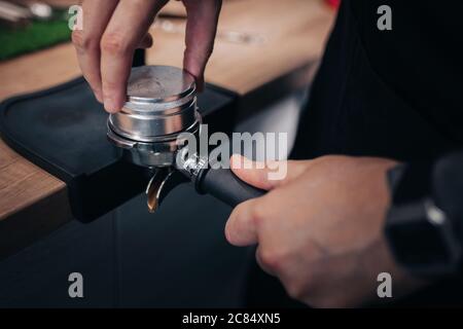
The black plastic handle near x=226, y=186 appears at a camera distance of 0.453m.
